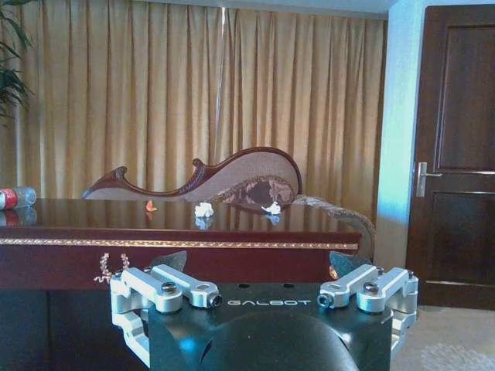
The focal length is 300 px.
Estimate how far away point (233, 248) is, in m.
0.709
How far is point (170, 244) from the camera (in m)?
0.700
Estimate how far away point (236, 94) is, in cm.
274.7
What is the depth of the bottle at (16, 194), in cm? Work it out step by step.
Real size ~ 5.7 cm
Edge pixels: (16, 187), (18, 206)
Size in pixels = sqrt((18 - 16)**2 + (206 - 187)**2) = 19 px
Depth = focal length * real size / size in pixels = 300 * 5.7 / 19 = 90.0 cm
